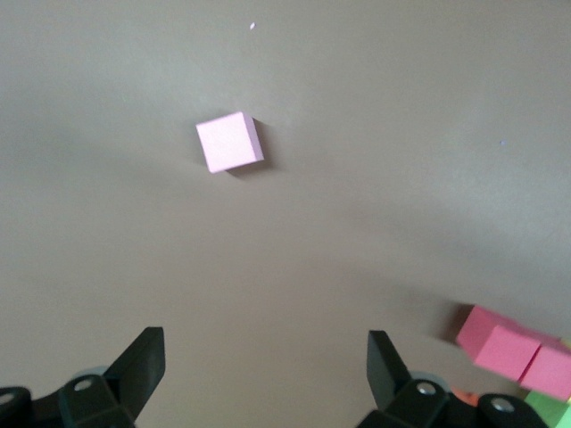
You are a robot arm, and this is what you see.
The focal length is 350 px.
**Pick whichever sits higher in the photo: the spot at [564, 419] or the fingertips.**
the fingertips

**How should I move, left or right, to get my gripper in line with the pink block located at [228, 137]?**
left

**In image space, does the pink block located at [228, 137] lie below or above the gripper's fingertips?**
above

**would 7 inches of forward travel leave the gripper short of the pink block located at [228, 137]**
yes

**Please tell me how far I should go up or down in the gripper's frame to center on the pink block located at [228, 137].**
up: 5.4 inches

